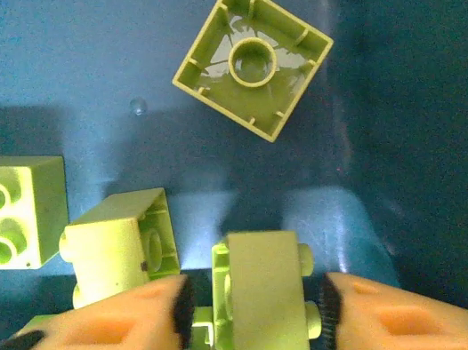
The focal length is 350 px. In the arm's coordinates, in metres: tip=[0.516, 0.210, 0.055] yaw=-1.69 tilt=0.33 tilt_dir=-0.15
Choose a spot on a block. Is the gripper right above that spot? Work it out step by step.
Block: at (119, 247)
Spot straight below the gripper: (257, 290)
Offset right in the picture ~ -0.036 m
Offset up in the picture ~ 0.014 m
Picture right, in the arm's axes = (cos(yaw), sin(yaw)) = (cos(-1.69), sin(-1.69)) = (-0.119, -0.993)
Picture up, in the arm's axes = (-sin(yaw), cos(yaw)) = (0.993, -0.119)
Move = offset right * picture right + offset up * picture up = -0.036 * (-0.119, -0.993) + 0.014 * (0.993, -0.119) = (0.018, 0.034) m
Target = tip + move = (0.516, 0.210) + (0.018, 0.034) = (0.534, 0.244) m
Distance to move = sqrt(0.018**2 + 0.034**2) = 0.038 m
Lined up (within 0.02 m)? 0.038 >= 0.02, so no
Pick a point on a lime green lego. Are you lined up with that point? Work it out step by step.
Lime green lego: at (252, 62)
Spot straight below the gripper: (257, 290)
Offset right in the picture ~ -0.001 m
Offset up in the picture ~ 0.064 m
Picture right, in the arm's axes = (cos(yaw), sin(yaw)) = (cos(-1.69), sin(-1.69)) = (-0.119, -0.993)
Picture up, in the arm's axes = (-sin(yaw), cos(yaw)) = (0.993, -0.119)
Move = offset right * picture right + offset up * picture up = -0.001 * (-0.119, -0.993) + 0.064 * (0.993, -0.119) = (0.064, -0.007) m
Target = tip + move = (0.516, 0.210) + (0.064, -0.007) = (0.580, 0.203) m
Distance to move = sqrt(0.064**2 + (-0.007)**2) = 0.064 m
Lined up (within 0.02 m)? 0.064 >= 0.02, so no
